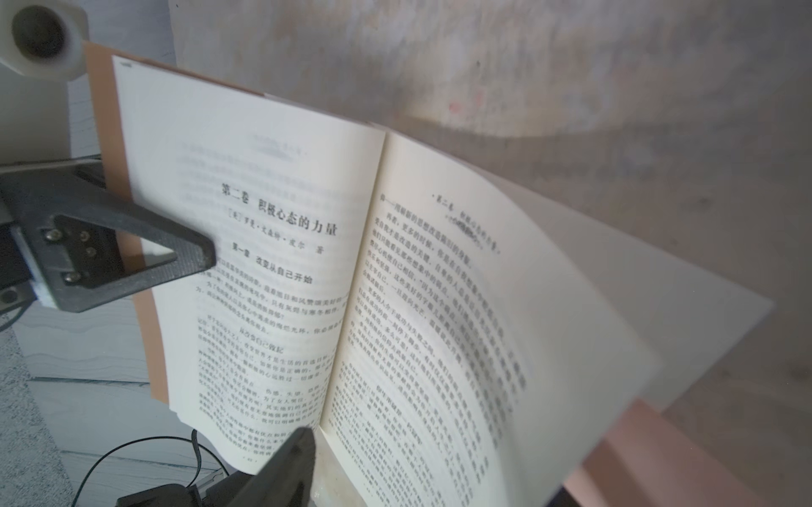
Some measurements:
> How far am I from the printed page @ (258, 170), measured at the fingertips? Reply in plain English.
Distance from the claw tips to the printed page @ (258, 170) is estimated at 112mm.
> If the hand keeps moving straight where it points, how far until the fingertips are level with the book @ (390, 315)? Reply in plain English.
In the gripper's forward direction, the gap from the tips to the book @ (390, 315) measures 54mm.
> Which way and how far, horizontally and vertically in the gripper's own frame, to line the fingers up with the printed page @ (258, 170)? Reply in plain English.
In the tool frame, pointing the fingers straight at the printed page @ (258, 170) calls for a shift of 64mm left and 66mm up.
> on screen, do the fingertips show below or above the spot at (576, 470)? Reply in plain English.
In the picture, the fingertips are above the spot at (576, 470).
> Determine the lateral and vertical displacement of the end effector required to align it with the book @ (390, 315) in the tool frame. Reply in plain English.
Centering the claw on the book @ (390, 315) means moving it 7mm left and 2mm up.
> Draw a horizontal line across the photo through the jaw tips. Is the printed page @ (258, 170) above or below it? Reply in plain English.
The printed page @ (258, 170) appears above the jaw tips in the photo.
